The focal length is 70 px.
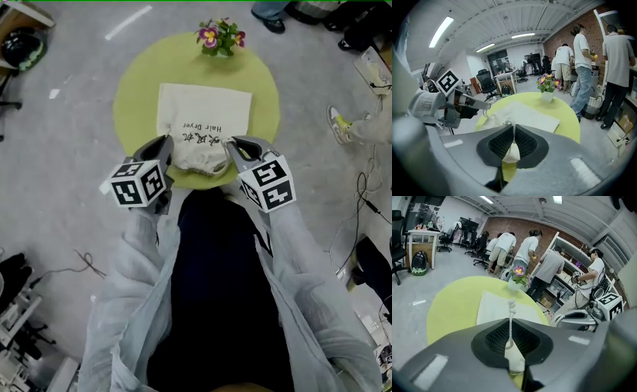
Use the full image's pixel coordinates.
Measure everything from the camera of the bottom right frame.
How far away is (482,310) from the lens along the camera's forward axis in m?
0.196

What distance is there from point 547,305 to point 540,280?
74.8 centimetres

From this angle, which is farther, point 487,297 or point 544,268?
point 544,268

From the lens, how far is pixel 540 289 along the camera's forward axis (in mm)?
1487

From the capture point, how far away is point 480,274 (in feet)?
5.218

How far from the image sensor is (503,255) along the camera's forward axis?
1.493 m

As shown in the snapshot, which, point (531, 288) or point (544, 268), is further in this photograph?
point (531, 288)

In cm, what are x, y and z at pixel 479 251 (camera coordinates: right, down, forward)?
(-106.8, -131.8, 161.5)

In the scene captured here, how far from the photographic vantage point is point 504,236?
131.0cm

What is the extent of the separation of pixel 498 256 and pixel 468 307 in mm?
1716

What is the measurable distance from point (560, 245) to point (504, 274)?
1910 mm

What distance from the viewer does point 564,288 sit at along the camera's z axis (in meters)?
1.426

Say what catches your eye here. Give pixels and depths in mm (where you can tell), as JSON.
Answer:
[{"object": "white drawstring", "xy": [509, 323]}, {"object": "bag", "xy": [500, 307], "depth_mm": 241}]

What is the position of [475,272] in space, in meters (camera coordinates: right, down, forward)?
(-1.057, -0.569, 1.520)

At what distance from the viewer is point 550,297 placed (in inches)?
74.01

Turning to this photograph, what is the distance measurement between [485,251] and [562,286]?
229.6 cm

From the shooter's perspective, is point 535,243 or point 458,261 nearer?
point 535,243

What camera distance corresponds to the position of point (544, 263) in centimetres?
120.2
